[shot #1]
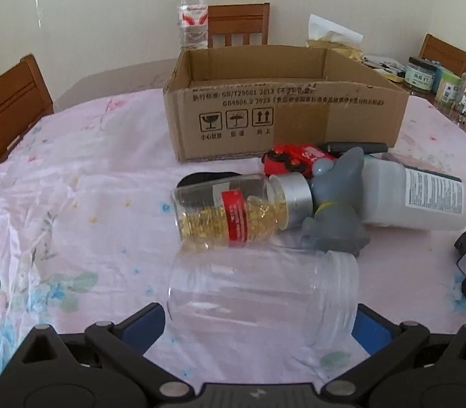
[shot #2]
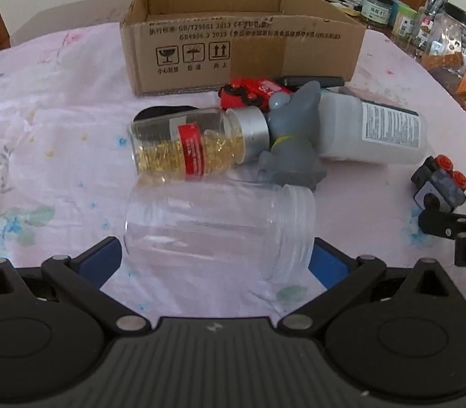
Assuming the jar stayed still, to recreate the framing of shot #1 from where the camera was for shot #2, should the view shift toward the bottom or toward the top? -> Toward the top
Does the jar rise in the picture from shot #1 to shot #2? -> Yes
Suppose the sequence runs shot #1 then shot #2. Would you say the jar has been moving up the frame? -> Yes
